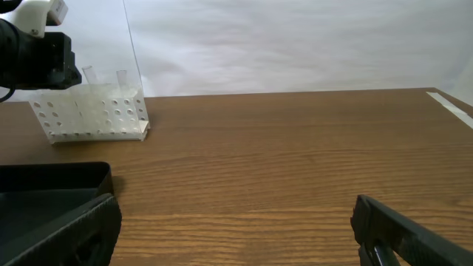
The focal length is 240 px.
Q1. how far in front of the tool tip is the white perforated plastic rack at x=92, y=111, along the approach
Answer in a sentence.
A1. To be level with the white perforated plastic rack at x=92, y=111, the gripper must still advance 29.6 centimeters.

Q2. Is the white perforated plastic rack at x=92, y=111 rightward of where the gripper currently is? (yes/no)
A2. no

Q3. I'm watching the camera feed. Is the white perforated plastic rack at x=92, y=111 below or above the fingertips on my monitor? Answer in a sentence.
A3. The white perforated plastic rack at x=92, y=111 appears above the fingertips in the image.

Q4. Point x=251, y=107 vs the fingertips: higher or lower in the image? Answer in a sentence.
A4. Point x=251, y=107 is higher in the image.

